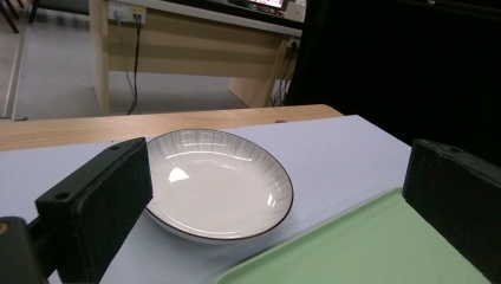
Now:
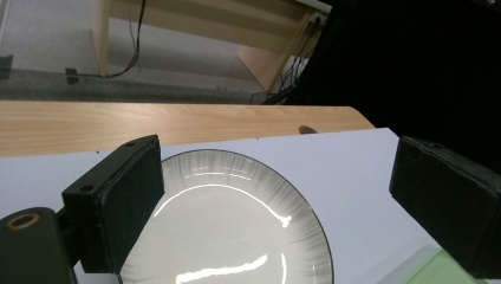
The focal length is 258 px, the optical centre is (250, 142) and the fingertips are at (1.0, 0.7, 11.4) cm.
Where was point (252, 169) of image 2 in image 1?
[229, 141]
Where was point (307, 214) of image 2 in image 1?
[274, 165]
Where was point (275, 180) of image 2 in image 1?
[248, 146]
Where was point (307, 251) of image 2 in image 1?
[275, 189]
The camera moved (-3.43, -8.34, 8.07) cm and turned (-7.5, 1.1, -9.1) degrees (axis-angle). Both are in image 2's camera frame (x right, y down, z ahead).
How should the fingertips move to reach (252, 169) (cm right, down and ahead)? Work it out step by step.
In image 1: (229, 141)
Lens distortion: small
Corrected for the turn = (229, 141) rotated by (7.5, -1.1, 9.1) degrees = (227, 103)
Disparity in y = 103 - 169 = -66 px
Pixels from centre = 103 - 142 = -39 px
Depth = (focal length * move down - pixels from centre * move ahead) / disparity = (258 * (-8.34) - (-39) * 8.07) / (-66) = (-2151.72 - (-314.73)) / (-66) = -1836.99 / (-66) = 27.8 cm
Right of the camera = (x - centre x) * depth / focal length = (252 - 250) * 27.8 / 258 = 0.2 cm
Down from the camera = (y - centre y) * depth / focal length = (169 - 142) * 27.8 / 258 = 2.9 cm
Offset = (right, down, depth) - fingertips = (0.2, 2.9, 27.8) - (1.0, 0.7, 11.4) = (-0.8, 2.2, 16.4) cm
Between the fingers? no
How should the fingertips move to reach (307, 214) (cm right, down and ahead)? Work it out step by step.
In image 1: (274, 165)
Lens distortion: small
Corrected for the turn = (274, 165) rotated by (7.5, -1.1, 9.1) degrees = (268, 134)
Disparity in y = 134 - 214 = -80 px
Pixels from centre = 134 - 142 = -8 px
Depth = (focal length * move down - pixels from centre * move ahead) / disparity = (258 * (-8.34) - (-8) * 8.07) / (-80) = (-2151.72 - (-64.56)) / (-80) = -2087.16 / (-80) = 26.1 cm
Right of the camera = (x - centre x) * depth / focal length = (307 - 250) * 26.1 / 258 = 5.8 cm
Down from the camera = (y - centre y) * depth / focal length = (214 - 142) * 26.1 / 258 = 7.3 cm
Offset = (right, down, depth) - fingertips = (5.8, 7.3, 26.1) - (1.0, 0.7, 11.4) = (4.8, 6.6, 14.7) cm
Between the fingers? no
